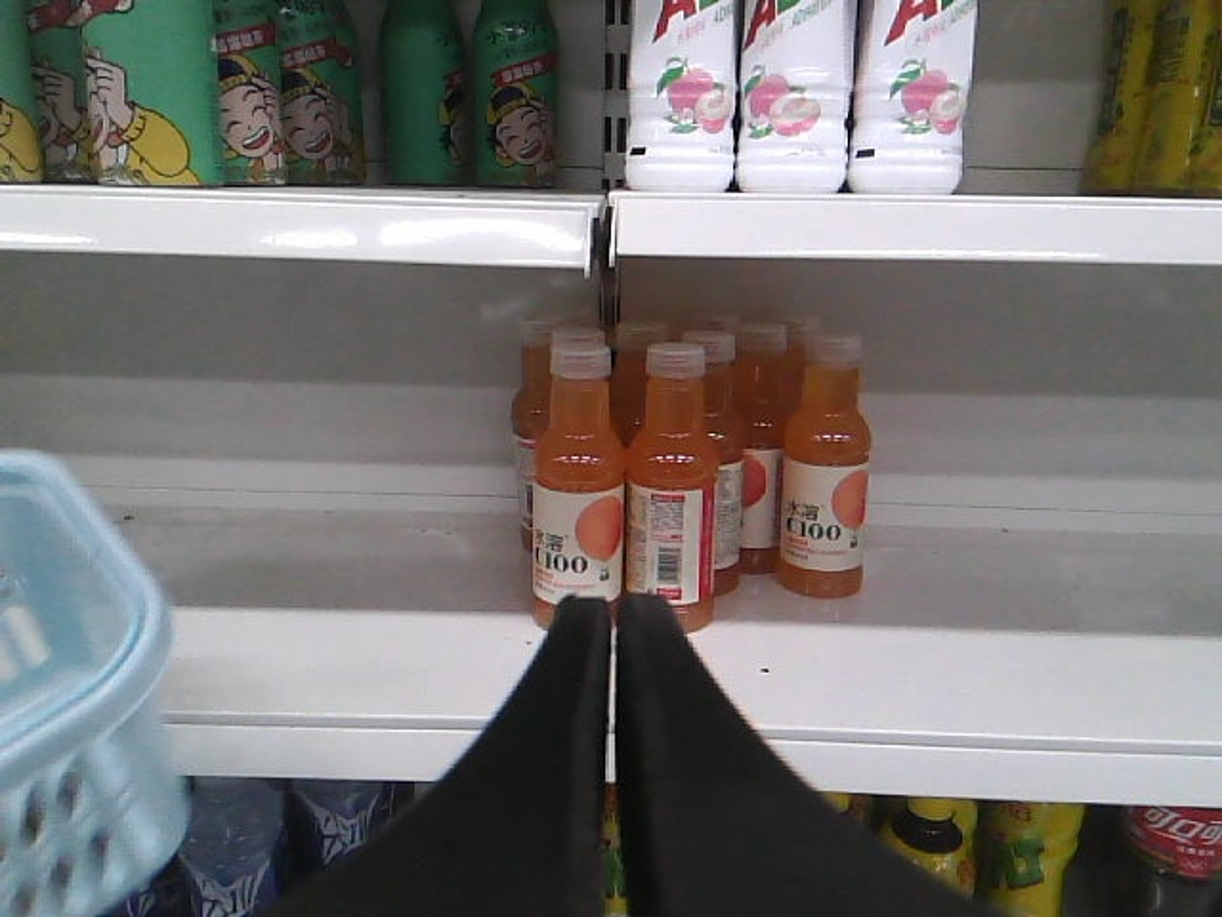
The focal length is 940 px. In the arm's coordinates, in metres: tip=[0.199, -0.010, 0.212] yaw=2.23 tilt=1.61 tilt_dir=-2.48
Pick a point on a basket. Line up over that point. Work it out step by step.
Basket: at (90, 791)
Spot straight below the gripper: below the picture
Offset right in the picture ≈ -0.160 m
Offset up in the picture ≈ 0.152 m
Picture right, in the arm's axes = (cos(yaw), sin(yaw)) = (cos(2.23), sin(2.23)) = (-0.612, 0.790)
Picture up, in the arm's axes = (-sin(yaw), cos(yaw)) = (-0.790, -0.612)
Move = offset right * picture right + offset up * picture up = -0.160 * (-0.612, 0.790) + 0.152 * (-0.790, -0.612) = (-0.022, -0.219) m
New position = tip + move = (0.199, -0.010) + (-0.022, -0.219) = (0.177, -0.229) m
Distance to move = sqrt((-0.022)^2 + (-0.219)^2) = 0.220 m
Already lined up (within 0.02 m)? 0.220 >= 0.02, so no
